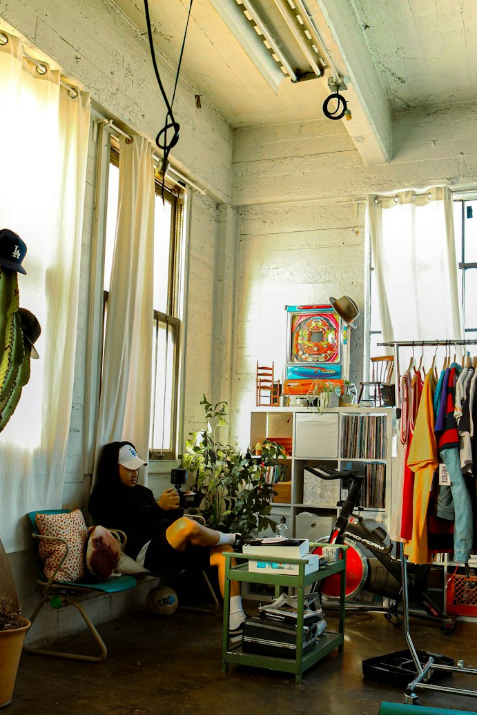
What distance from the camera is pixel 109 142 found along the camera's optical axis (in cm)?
541

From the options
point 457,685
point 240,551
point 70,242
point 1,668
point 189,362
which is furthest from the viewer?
point 189,362

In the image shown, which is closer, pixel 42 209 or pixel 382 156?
pixel 42 209

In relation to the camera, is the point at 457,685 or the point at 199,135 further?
the point at 199,135

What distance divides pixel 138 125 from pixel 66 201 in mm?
1324

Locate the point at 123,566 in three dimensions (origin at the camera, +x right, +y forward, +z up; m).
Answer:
(-0.75, 4.65, -1.35)

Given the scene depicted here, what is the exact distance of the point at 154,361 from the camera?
615 centimetres

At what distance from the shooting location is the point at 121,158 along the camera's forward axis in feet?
18.3

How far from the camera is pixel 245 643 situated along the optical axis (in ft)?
13.3

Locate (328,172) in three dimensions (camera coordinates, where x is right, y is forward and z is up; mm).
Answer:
(868, 7133, 1777)

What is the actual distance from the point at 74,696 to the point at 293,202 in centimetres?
515

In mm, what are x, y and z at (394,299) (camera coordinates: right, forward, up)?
(1414, 6684, 525)

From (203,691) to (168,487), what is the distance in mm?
2642

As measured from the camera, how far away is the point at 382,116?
6.54 meters

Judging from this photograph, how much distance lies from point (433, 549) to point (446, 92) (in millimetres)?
4603

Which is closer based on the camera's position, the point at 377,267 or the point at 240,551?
the point at 240,551

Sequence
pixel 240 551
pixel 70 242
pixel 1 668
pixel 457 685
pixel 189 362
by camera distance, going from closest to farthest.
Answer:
1. pixel 1 668
2. pixel 457 685
3. pixel 70 242
4. pixel 240 551
5. pixel 189 362

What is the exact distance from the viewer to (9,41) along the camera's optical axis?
14.1 ft

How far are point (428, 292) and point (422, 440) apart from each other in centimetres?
315

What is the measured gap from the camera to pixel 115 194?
5.59m

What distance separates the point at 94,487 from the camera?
4995 millimetres

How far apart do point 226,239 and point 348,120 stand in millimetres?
1830

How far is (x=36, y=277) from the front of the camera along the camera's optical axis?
4429 millimetres
